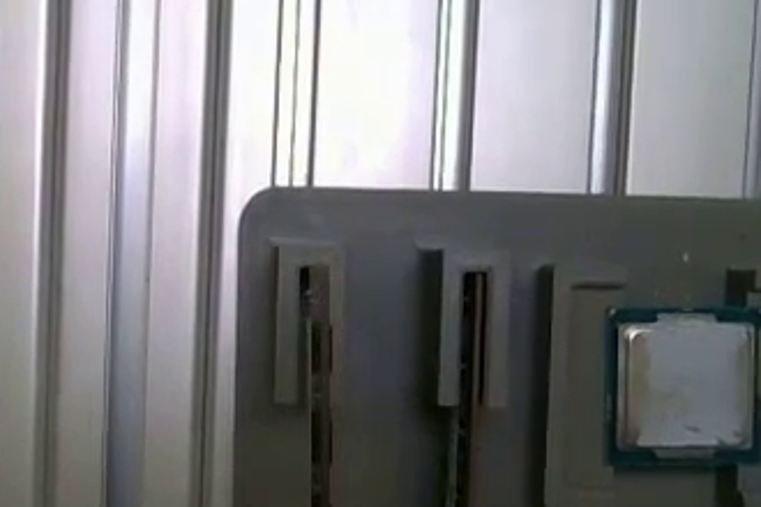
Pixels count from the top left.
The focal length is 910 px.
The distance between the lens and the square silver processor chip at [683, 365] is 20.8 centimeters.
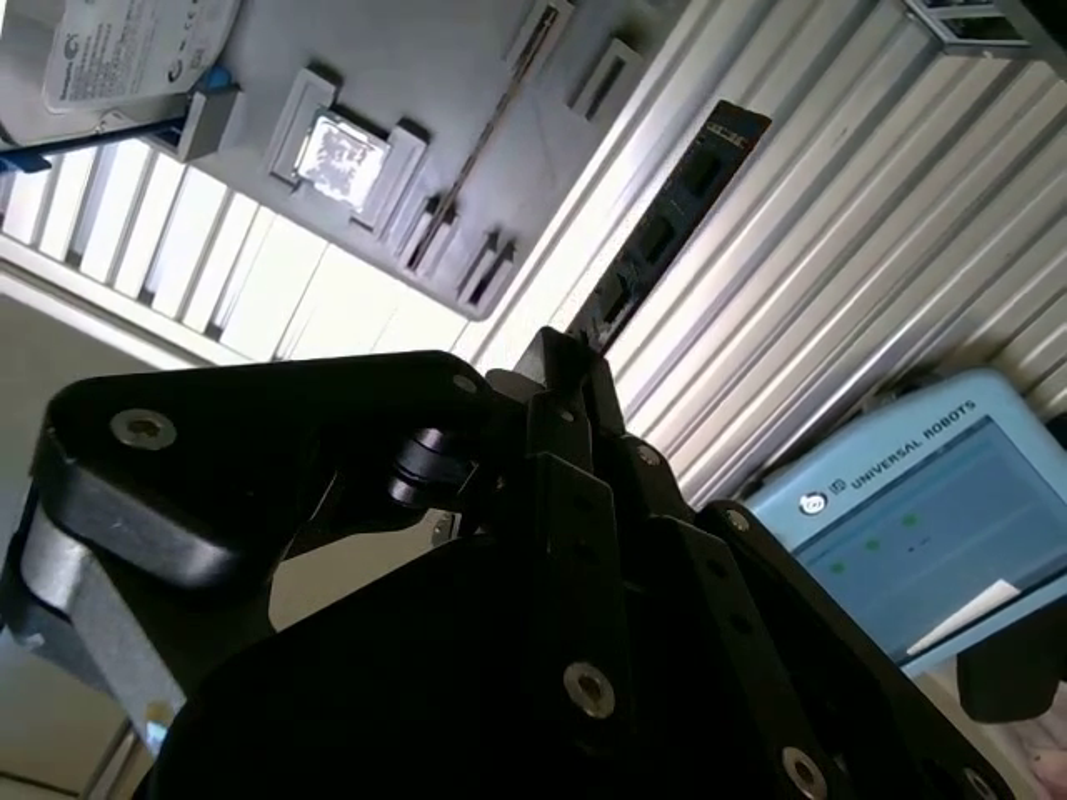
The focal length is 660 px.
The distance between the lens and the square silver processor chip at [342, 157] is 31.4 centimeters.
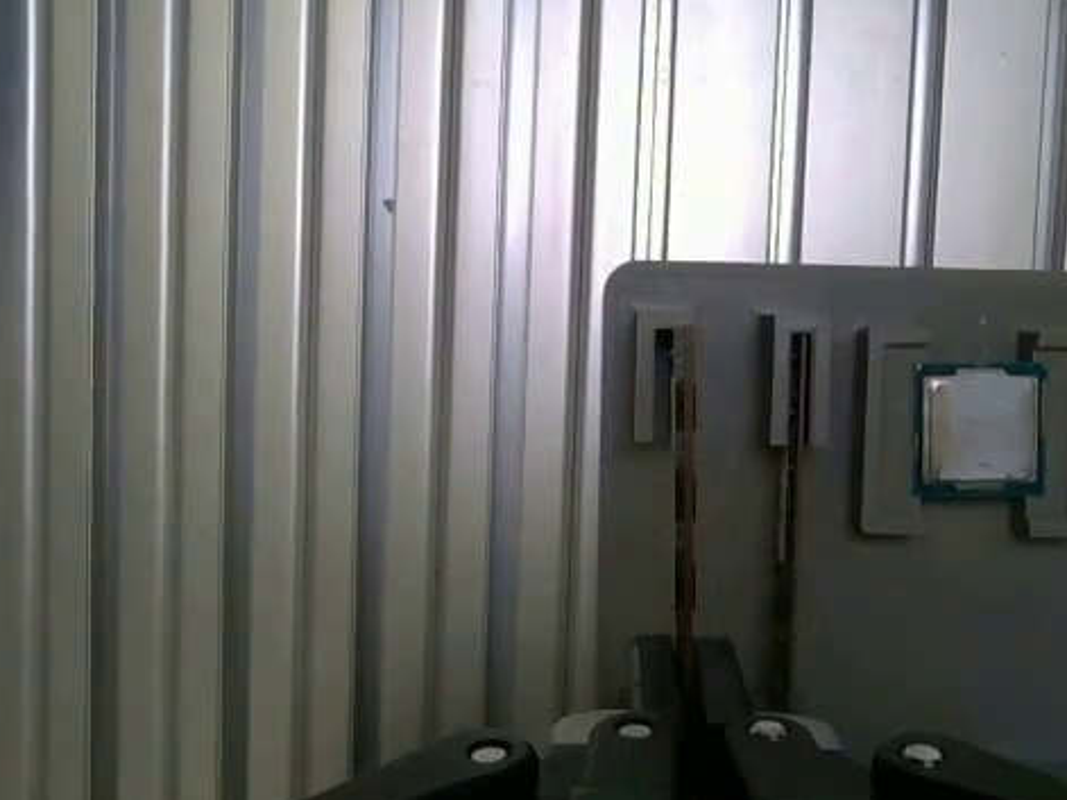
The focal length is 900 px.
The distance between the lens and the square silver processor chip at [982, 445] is 24.5 centimeters.
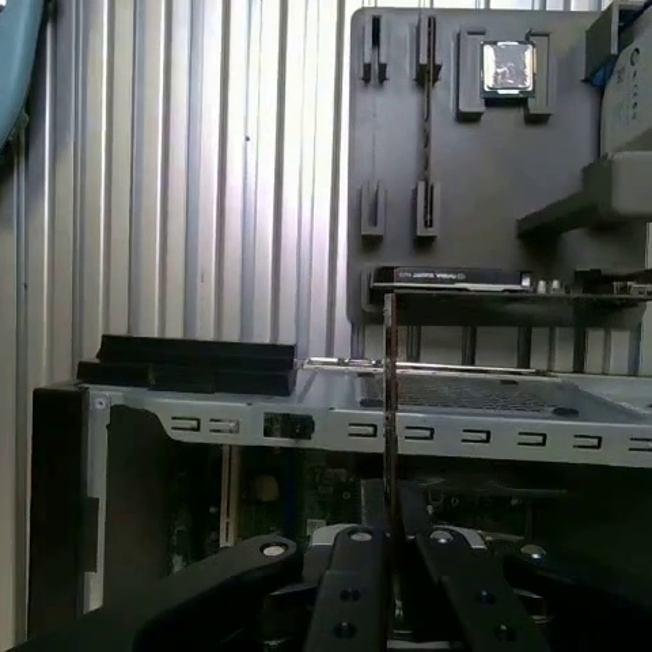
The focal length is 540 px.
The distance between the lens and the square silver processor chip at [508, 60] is 34.9 centimeters.
